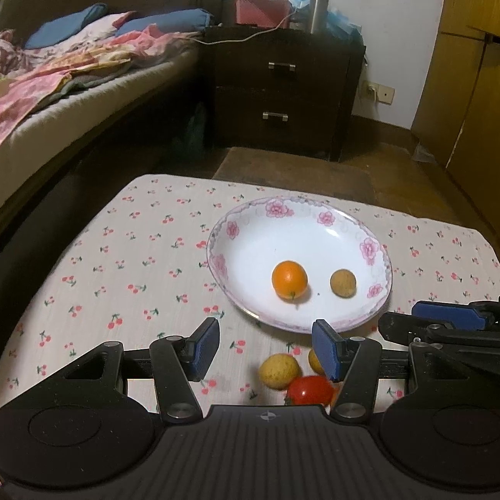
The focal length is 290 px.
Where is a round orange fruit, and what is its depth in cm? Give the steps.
Pixel: (288, 278)
Edge pixels: (280, 262), (298, 297)
Size in pixels = sqrt((298 - 280)^2 + (297 - 262)^2) = 39 px
Real size ≈ 3.5 cm
Distance from the camera = focal length * real size / size in pixels = 290 * 3.5 / 39 = 26.0 cm
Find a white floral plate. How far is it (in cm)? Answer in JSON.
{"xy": [267, 231], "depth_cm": 32.9}
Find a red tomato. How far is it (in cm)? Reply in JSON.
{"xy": [314, 389], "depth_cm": 19.2}
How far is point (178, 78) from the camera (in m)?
0.67
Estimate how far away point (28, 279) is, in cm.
24.0
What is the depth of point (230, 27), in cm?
72.5
